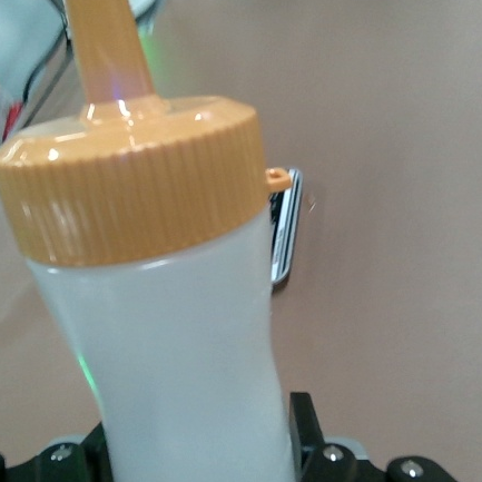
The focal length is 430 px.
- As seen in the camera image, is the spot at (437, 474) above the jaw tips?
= no
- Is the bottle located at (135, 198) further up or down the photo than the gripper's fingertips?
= up
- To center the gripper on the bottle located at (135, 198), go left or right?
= left
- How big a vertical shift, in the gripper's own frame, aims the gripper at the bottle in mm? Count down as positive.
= -80
